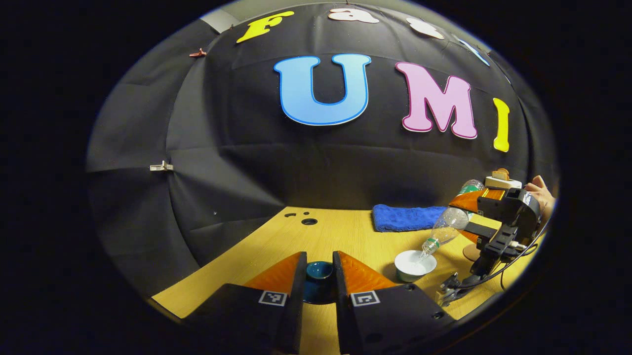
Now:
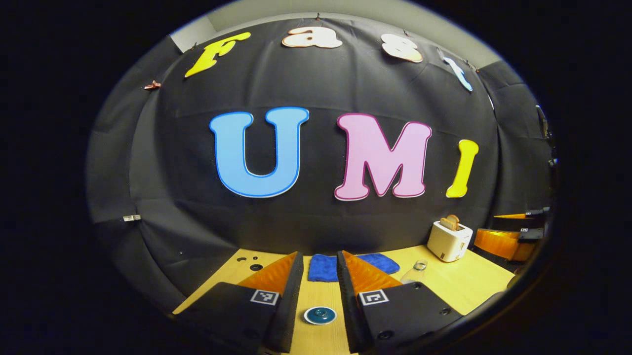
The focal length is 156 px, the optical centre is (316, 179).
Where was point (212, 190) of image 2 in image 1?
[268, 129]
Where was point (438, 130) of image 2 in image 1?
[474, 87]
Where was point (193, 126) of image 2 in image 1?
[255, 71]
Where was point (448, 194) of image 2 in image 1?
[495, 145]
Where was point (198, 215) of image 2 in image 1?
[246, 160]
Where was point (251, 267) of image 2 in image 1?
[302, 221]
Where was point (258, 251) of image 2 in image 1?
[309, 208]
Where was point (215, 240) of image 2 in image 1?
[260, 195]
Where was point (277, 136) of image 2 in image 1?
[345, 72]
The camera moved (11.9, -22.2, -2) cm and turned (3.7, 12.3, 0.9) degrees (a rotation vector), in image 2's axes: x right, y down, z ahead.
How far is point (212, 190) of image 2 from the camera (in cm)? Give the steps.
In image 1: (268, 129)
Lens distortion: too large to triangulate
Depth ≈ 49.0 cm
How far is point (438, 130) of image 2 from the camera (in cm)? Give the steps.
In image 1: (474, 87)
Lens distortion: too large to triangulate
Depth ≈ 43.6 cm
